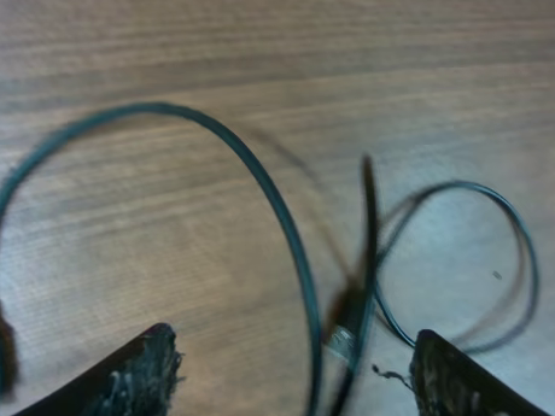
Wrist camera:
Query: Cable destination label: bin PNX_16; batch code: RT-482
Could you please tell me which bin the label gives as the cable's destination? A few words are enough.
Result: Bin PNX_16
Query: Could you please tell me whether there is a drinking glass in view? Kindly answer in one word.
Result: No
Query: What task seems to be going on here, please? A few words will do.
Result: Handling a dark cable
Query: From the camera's viewpoint, is point (301, 168) closer in than point (519, 384)?
Result: Yes.
Query: If I'm looking through this camera, how far away is point (114, 140)?
Result: I'd say 163 millimeters.
Query: Check: the silver-tipped plug at pixel (344, 338) nearer than 400 millimeters to camera?
Result: Yes.
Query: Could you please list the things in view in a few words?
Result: Dark cable, metallic connector, wood-grain surface, gripper fingertips
Query: Straight-line distance, the silver-tipped plug at pixel (344, 338) to point (519, 384)?
Result: It's about 121 millimeters.
